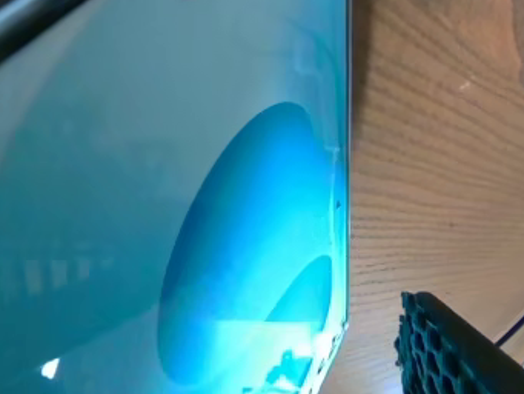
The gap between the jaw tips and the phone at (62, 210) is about 5.2cm.
